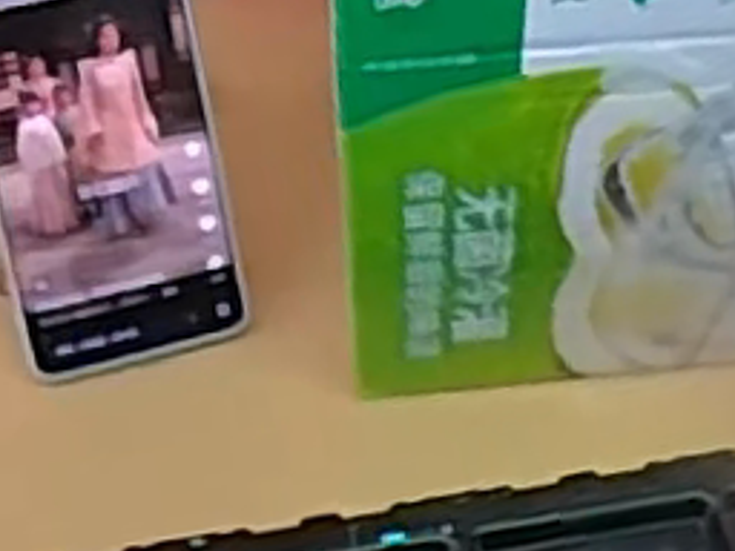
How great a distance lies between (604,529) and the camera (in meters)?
0.518

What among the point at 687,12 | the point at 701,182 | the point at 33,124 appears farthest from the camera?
the point at 33,124

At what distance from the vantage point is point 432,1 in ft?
1.411

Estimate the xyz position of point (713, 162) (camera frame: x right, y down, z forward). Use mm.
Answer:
(106, -35, 494)

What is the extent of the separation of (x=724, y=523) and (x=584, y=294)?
86 mm

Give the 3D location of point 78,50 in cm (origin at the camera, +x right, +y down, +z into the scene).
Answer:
(-9.6, -7.5, 54.6)

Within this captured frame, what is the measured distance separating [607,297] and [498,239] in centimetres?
5.4

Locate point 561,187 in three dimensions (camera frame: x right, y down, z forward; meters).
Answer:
(0.059, -0.027, 0.497)

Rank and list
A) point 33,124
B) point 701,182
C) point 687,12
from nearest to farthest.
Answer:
point 687,12 → point 701,182 → point 33,124

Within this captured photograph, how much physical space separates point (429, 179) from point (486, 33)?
0.061 m

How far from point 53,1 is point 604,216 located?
0.194 m

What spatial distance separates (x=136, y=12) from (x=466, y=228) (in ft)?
0.448

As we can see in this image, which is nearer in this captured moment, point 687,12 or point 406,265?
point 687,12

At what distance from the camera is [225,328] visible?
0.591 m

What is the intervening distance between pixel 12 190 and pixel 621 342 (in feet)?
0.701

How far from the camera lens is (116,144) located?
56.0cm

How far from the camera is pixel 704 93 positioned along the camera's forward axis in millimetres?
469

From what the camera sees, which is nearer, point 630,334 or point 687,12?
point 687,12

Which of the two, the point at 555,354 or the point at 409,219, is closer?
the point at 409,219

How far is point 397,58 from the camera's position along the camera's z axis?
1.468ft

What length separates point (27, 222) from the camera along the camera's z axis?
0.558m

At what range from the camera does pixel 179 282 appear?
1.902ft

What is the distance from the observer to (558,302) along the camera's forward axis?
54.2 cm
